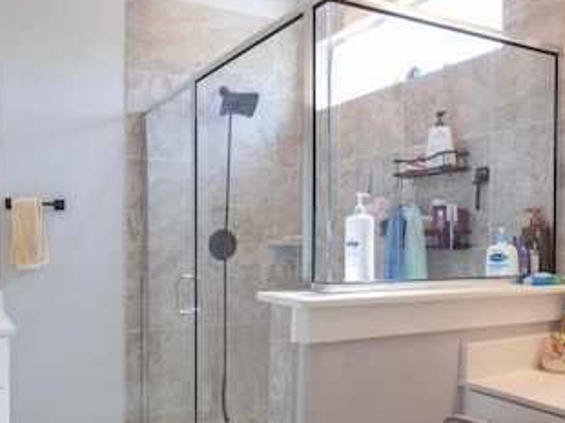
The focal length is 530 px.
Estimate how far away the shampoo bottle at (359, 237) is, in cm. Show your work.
Edges: (359, 192), (359, 282)
True span ≈ 28.0 cm
Span in pixels = 282 - 192 = 90 px
Distance = focal length × true span / span in pixels = 530 × 28.0 / 90 = 164.9 cm
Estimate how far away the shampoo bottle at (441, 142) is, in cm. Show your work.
Edges: (437, 111), (444, 167)
True span ≈ 22.5 cm
Span in pixels = √((444 - 437)² + (167 - 111)²) = 56 px
Distance = focal length × true span / span in pixels = 530 × 22.5 / 56 = 212.9 cm
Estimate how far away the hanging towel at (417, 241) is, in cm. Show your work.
Edges: (412, 203), (416, 280)
True span ≈ 28.5 cm
Span in pixels = √((416 - 412)² + (280 - 203)²) = 77 px
Distance = focal length × true span / span in pixels = 530 × 28.5 / 77 = 196.2 cm
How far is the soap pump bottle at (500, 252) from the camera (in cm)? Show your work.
Edges: (503, 226), (503, 278)
True span ≈ 17.0 cm
Span in pixels = 278 - 226 = 52 px
Distance = focal length × true span / span in pixels = 530 × 17.0 / 52 = 173.3 cm
